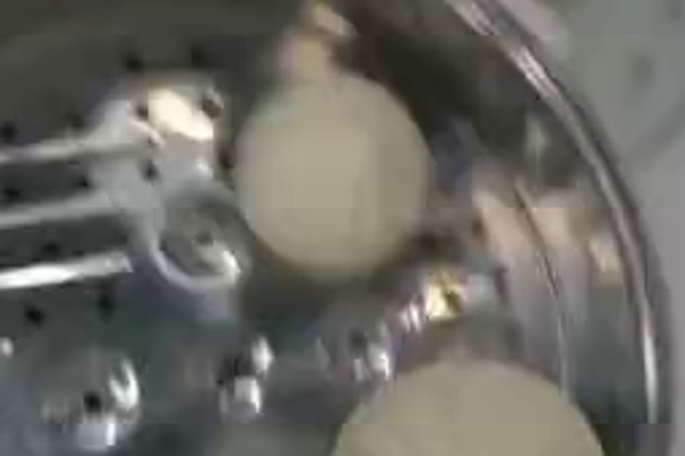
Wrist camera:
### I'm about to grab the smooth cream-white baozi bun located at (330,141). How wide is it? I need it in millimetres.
about 70 mm

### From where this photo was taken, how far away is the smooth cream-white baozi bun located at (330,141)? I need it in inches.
about 12.1 in

